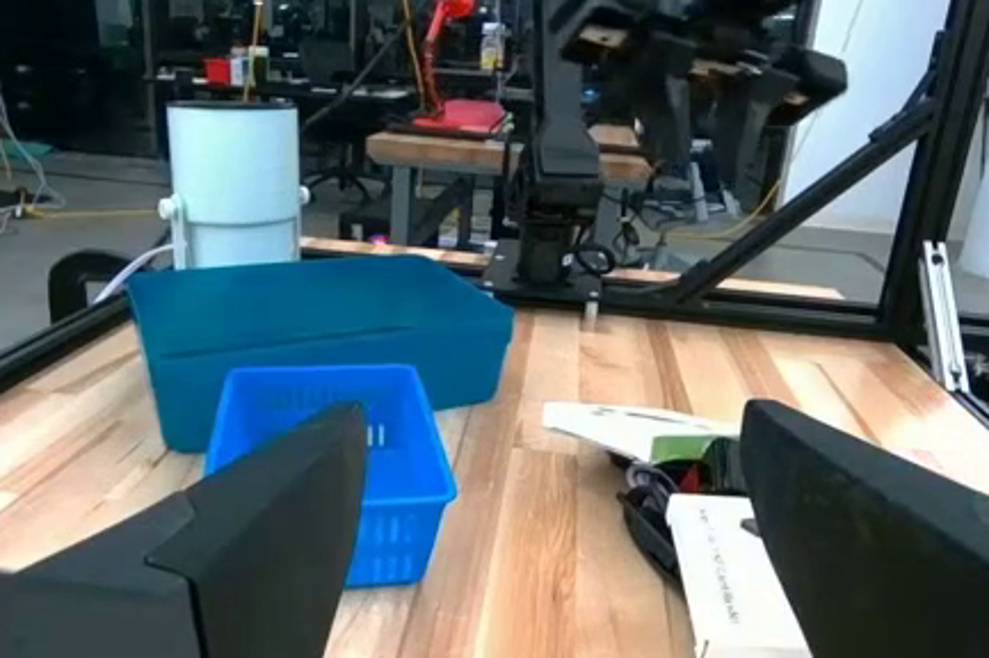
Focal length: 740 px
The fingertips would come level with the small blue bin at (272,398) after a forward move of 308 millimetres.
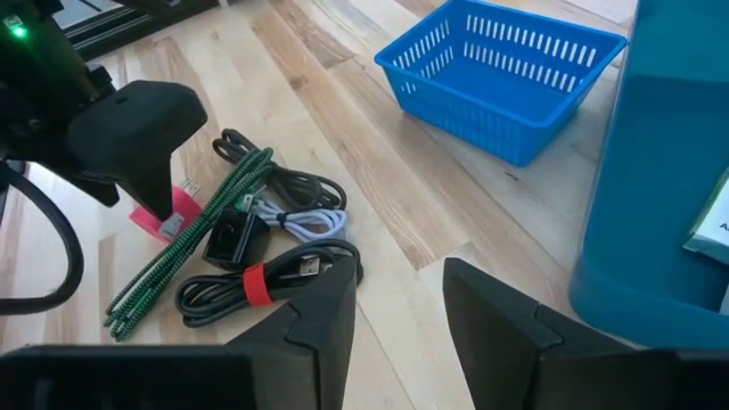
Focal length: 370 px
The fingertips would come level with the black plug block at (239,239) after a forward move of 137 millimetres.
